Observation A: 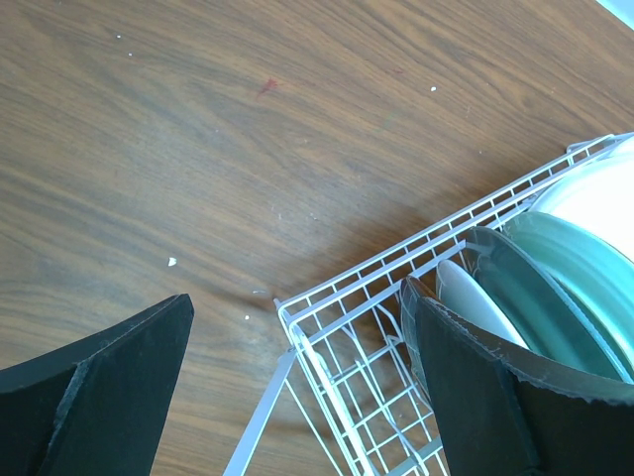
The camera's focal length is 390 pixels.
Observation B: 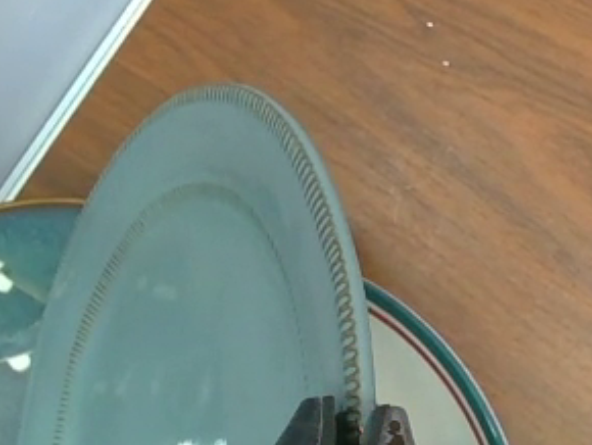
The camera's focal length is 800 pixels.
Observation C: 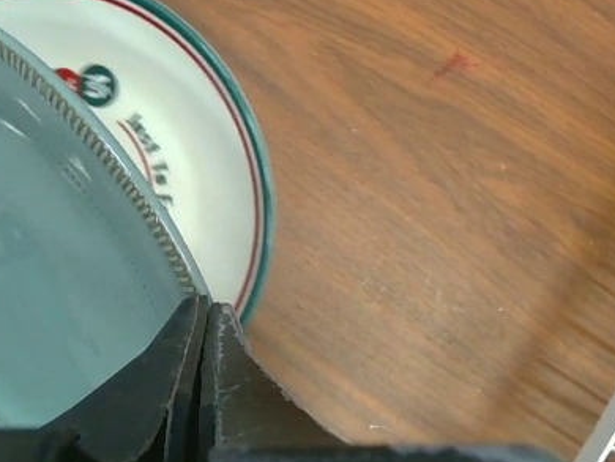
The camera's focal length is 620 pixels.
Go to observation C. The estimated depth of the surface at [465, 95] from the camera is 34.3 cm.
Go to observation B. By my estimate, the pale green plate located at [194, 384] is 20.0 cm from the camera.
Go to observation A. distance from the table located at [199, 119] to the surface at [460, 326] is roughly 32.2 cm
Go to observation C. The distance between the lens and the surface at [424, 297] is 33.8 cm.
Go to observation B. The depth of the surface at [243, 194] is 17.8 cm.
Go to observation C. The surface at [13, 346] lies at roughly 19.6 cm from the camera.
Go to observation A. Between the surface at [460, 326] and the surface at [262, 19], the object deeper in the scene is the surface at [262, 19].
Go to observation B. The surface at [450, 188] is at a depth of 31.3 cm.
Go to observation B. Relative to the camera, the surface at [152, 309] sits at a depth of 21.9 cm.
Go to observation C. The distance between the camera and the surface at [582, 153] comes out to 35.5 cm.
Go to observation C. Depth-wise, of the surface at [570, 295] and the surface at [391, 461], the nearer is the surface at [391, 461].
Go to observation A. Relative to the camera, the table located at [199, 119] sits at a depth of 35.7 cm.
